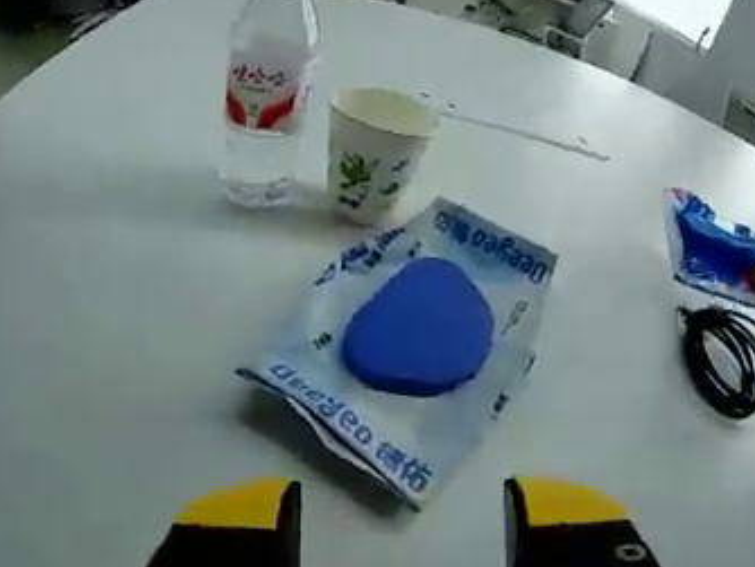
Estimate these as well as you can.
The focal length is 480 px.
Test: the paper cup at (380, 129) width greater than 3 cm? Write 1 for yes and 0 for no. Answer: 1
If you measured the paper cup at (380, 129) with a tape, what would you get along its longest side? A rough figure will do. Answer: Roughly 9 cm
How far from the camera would you say the paper cup at (380, 129) is? A rough figure will do. Answer: Roughly 28 cm
